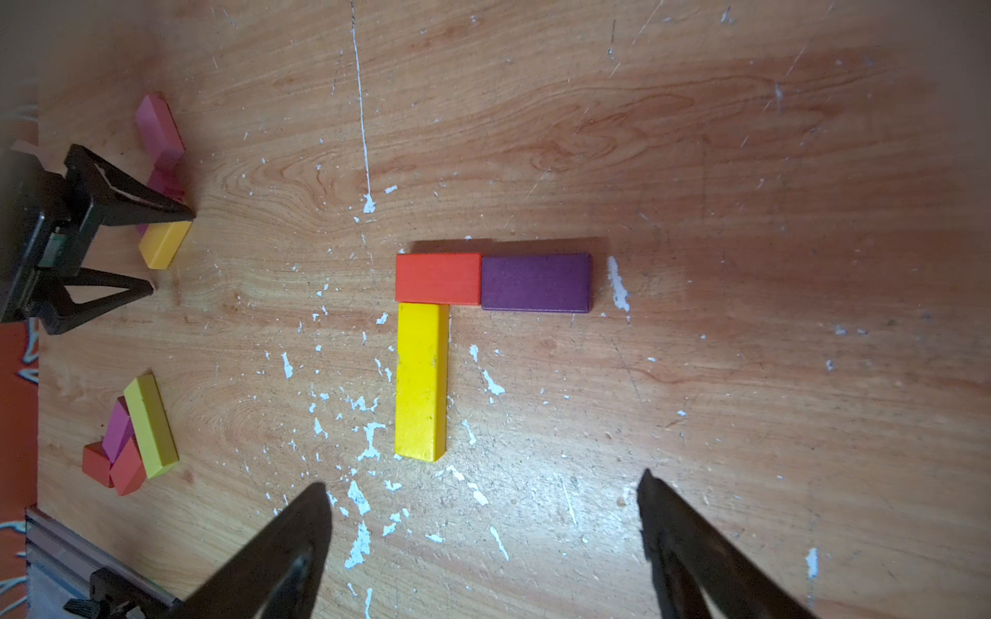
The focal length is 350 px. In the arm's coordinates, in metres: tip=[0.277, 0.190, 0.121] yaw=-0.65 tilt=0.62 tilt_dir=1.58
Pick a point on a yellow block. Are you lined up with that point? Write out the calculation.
Yellow block: at (421, 370)
Spot straight below the gripper: (565, 403)
Gap right in the picture: about -0.086 m
Gap up in the picture: about 0.014 m
Picture right, in the arm's axes = (cos(yaw), sin(yaw)) = (cos(-0.65), sin(-0.65)) = (0.796, -0.605)
Picture up, in the arm's axes = (-sin(yaw), cos(yaw)) = (0.605, 0.796)
Move = gap right * picture right + gap up * picture up = -0.086 * (0.796, -0.605) + 0.014 * (0.605, 0.796) = (-0.060, 0.063) m
New position = tip + move = (0.277, 0.190) + (-0.060, 0.063) = (0.217, 0.253) m
Distance to move = sqrt((-0.060)^2 + 0.063^2) = 0.087 m
Lined up (within 0.02 m)? 0.087 >= 0.02, so no
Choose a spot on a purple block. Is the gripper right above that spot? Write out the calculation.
Purple block: at (524, 282)
Spot straight below the gripper: (565, 403)
Gap right in the picture: about -0.019 m
Gap up in the picture: about 0.063 m
Picture right, in the arm's axes = (cos(yaw), sin(yaw)) = (cos(-0.65), sin(-0.65)) = (0.796, -0.605)
Picture up, in the arm's axes = (-sin(yaw), cos(yaw)) = (0.605, 0.796)
Move = gap right * picture right + gap up * picture up = -0.019 * (0.796, -0.605) + 0.063 * (0.605, 0.796) = (0.023, 0.062) m
New position = tip + move = (0.277, 0.190) + (0.023, 0.062) = (0.300, 0.252) m
Distance to move = sqrt(0.023^2 + 0.062^2) = 0.066 m
Lined up (within 0.02 m)? 0.066 >= 0.02, so no
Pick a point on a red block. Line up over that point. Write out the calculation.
Red block: at (435, 278)
Spot straight below the gripper: (565, 403)
Gap right in the picture: about -0.076 m
Gap up in the picture: about 0.067 m
Picture right, in the arm's axes = (cos(yaw), sin(yaw)) = (cos(-0.65), sin(-0.65)) = (0.796, -0.605)
Picture up, in the arm's axes = (-sin(yaw), cos(yaw)) = (0.605, 0.796)
Move = gap right * picture right + gap up * picture up = -0.076 * (0.796, -0.605) + 0.067 * (0.605, 0.796) = (-0.020, 0.099) m
New position = tip + move = (0.277, 0.190) + (-0.020, 0.099) = (0.257, 0.289) m
Distance to move = sqrt((-0.020)^2 + 0.099^2) = 0.101 m
Lined up before the move (within 0.02 m)? 0.101 >= 0.02, so no
